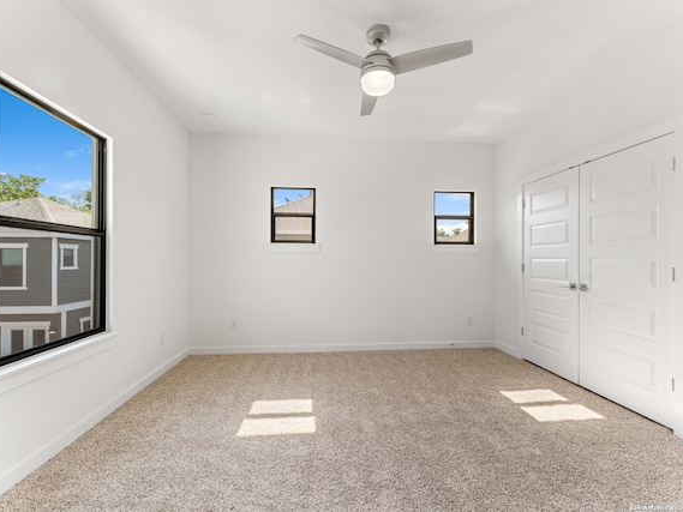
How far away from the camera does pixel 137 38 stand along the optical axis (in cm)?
253

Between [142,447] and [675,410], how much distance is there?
11.8 feet

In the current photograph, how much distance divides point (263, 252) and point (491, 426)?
10.4 ft

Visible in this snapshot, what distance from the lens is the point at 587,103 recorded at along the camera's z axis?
10.2 feet

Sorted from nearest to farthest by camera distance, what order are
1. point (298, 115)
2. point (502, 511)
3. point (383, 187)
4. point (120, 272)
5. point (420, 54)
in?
point (502, 511) → point (420, 54) → point (120, 272) → point (298, 115) → point (383, 187)

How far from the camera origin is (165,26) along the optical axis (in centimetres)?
239

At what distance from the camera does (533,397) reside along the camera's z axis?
2986 mm

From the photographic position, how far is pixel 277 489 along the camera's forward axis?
1.81 meters

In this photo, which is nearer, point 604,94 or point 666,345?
point 666,345

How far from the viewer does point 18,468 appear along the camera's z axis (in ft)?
6.18

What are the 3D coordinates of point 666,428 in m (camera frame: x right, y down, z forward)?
(2.32, 1.23, 2.41)

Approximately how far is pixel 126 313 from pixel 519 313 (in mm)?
4210

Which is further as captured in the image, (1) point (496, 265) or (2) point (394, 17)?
(1) point (496, 265)

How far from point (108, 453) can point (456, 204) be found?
447 centimetres

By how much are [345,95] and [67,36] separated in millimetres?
2097

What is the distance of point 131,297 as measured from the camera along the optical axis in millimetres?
3060

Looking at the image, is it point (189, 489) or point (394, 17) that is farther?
point (394, 17)

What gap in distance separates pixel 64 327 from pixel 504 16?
141 inches

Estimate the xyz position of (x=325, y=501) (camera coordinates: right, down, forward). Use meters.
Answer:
(-0.08, 1.22, 1.71)

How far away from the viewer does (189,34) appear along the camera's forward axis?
8.06 feet

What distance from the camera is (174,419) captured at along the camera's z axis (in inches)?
104

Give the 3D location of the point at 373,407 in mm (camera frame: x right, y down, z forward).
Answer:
(270, 1242, 2827)

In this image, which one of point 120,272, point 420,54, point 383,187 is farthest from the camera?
point 383,187
